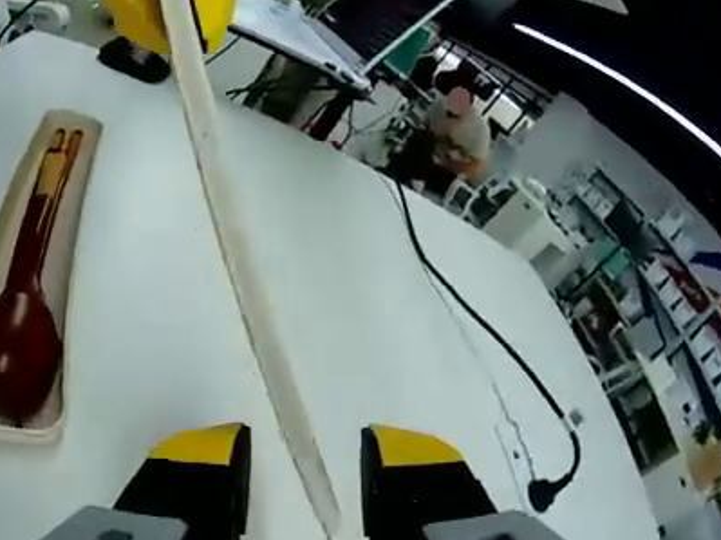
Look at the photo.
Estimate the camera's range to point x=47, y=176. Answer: 17.4 cm
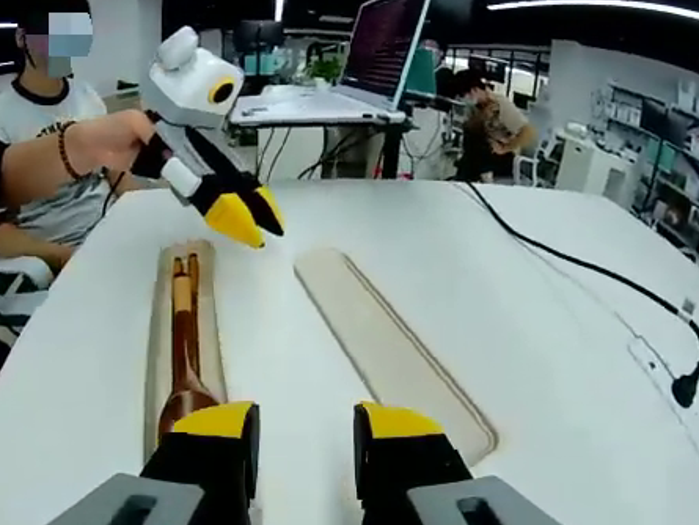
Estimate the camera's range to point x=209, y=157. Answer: 26.4 cm
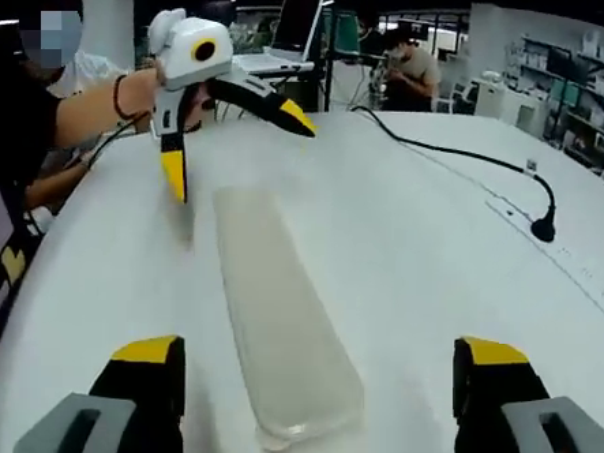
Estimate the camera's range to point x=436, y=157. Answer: 44.6 cm
